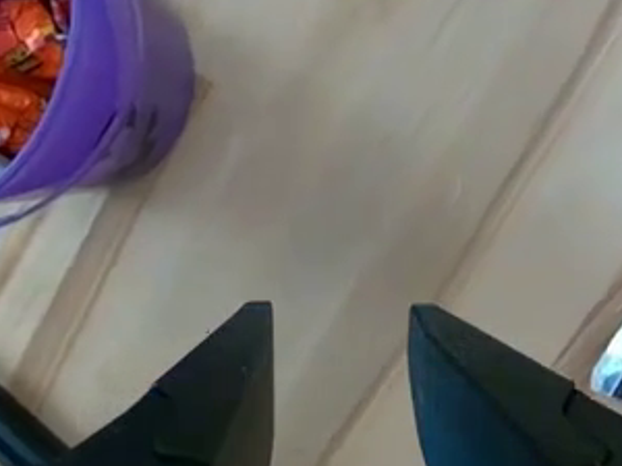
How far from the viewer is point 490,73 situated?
0.287m

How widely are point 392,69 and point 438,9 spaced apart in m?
0.032

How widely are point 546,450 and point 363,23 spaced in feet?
0.869

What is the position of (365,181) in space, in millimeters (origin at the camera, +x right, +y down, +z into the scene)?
(24, -23, 304)

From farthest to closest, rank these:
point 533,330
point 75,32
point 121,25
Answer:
1. point 533,330
2. point 121,25
3. point 75,32

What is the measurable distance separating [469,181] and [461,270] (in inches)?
1.51

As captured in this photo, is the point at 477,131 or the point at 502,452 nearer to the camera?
the point at 502,452

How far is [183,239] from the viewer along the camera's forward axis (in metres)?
0.331

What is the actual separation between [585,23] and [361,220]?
0.123m

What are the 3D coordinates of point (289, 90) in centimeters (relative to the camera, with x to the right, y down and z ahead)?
(-1.0, -6.7, 31.3)

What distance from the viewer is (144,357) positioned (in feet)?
1.110

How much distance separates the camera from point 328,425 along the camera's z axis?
12.21 inches

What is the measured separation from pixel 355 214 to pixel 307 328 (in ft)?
0.188

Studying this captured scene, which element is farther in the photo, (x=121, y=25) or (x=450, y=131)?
(x=450, y=131)

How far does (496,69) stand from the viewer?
0.286 m

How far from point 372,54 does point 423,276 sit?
10.2cm

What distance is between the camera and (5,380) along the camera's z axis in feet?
1.195

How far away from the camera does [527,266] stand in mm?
284

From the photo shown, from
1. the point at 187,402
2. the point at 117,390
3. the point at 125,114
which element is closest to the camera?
the point at 187,402

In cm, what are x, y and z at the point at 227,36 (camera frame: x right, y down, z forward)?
(-4.1, -9.6, 32.2)

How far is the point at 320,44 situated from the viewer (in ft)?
1.014

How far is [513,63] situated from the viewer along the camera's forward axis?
28.4cm

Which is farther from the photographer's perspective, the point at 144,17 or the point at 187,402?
the point at 144,17
